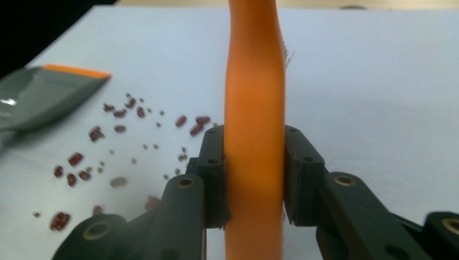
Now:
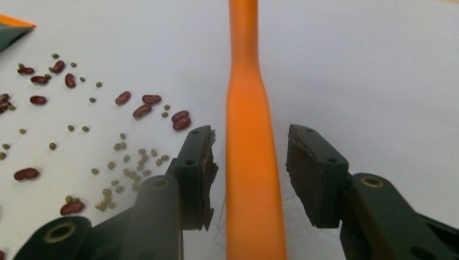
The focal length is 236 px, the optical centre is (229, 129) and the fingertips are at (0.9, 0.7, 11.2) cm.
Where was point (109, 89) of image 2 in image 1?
[170, 115]
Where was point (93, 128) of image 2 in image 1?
[161, 145]
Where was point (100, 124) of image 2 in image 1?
[165, 142]
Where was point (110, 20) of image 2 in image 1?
[165, 63]
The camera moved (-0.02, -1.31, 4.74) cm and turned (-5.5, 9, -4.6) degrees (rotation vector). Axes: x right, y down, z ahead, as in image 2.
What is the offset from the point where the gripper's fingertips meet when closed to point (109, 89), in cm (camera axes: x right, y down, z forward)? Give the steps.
In image 1: (170, 115)
Lens distortion: small
Corrected for the turn = (170, 115) rotated by (5.5, -9, 4.6) degrees = (130, 84)
Disparity in x = 130 − 109 = 21 px
Pixels from centre = 130 − 229 = -99 px
Depth = (focal length × move right − pixels from centre × move ahead) ÷ disparity = (236 × (-0.02) − (-99) × 4.74) ÷ 21 = (-4.72 − (-469.26)) ÷ 21 = 464.54 ÷ 21 = 22.1 cm
Right of the camera = (x − centre x) × depth ÷ focal length = (109 − 229) × 22.1 ÷ 236 = -11.2 cm
Down from the camera = (y − centre y) × depth ÷ focal length = (89 − 129) × 22.1 ÷ 236 = -3.7 cm
From the fingertips = (right, down, depth) − fingertips = (-11.2, -3.7, 22.1) − (0.9, 0.7, 11.2) = (-12.1, -4.4, 10.9) cm
Is that point where the fingertips would close? no
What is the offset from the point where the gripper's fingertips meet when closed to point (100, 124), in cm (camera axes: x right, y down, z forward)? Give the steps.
In image 1: (165, 142)
Lens distortion: small, but the point shifts too little to triangulate reliably
Depth by eye ≈ 19.8 cm
Right of the camera = (x − centre x) × depth ÷ focal length = (100 − 229) × 19.8 ÷ 236 = -10.8 cm
Down from the camera = (y − centre y) × depth ÷ focal length = (124 − 129) × 19.8 ÷ 236 = -0.4 cm
From the fingertips = (right, down, depth) − fingertips = (-10.8, -0.4, 19.8) − (0.9, 0.7, 11.2) = (-11.7, -1.1, 8.6) cm
Is that point where the fingertips would close? no
